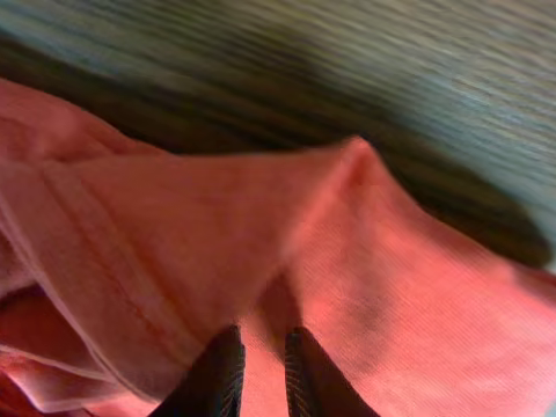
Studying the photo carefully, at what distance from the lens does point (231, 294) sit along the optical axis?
0.09 meters

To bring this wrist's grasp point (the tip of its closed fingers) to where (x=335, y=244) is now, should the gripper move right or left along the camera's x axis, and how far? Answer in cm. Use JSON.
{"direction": "right", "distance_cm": 1.8}

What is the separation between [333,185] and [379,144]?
2.9 cm

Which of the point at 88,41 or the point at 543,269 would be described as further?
the point at 543,269

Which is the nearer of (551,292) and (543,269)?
(551,292)

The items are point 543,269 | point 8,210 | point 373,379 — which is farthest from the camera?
point 543,269

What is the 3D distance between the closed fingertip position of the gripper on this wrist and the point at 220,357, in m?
0.02

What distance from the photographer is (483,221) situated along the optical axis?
0.396 ft

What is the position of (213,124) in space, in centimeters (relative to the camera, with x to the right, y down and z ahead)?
(-1.8, -2.4, 10.6)

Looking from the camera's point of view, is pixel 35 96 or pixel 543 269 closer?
pixel 35 96

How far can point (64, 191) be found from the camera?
0.270ft

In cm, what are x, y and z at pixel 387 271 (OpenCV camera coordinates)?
(2.7, 1.5, 9.3)

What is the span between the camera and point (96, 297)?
8.1 cm

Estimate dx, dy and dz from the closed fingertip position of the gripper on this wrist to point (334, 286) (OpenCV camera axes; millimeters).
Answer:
(18, -15, 0)

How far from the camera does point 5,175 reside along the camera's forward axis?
0.08 m

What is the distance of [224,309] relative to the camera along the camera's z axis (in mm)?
86

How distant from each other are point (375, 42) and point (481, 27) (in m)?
0.03

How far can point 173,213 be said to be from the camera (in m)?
0.09

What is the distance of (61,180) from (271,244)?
0.164 ft

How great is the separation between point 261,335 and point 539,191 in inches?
3.70

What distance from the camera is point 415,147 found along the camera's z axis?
11.0 centimetres

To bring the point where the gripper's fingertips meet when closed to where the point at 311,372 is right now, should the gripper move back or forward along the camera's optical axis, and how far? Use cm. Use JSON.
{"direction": "back", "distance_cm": 2.7}

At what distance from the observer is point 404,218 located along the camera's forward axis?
3.60 inches

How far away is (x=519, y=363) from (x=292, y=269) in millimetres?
64

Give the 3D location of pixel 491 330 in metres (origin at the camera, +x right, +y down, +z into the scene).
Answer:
(0.053, 0.030, 0.095)

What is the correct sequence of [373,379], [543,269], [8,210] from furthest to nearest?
1. [543,269]
2. [373,379]
3. [8,210]

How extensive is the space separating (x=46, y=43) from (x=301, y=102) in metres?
0.07
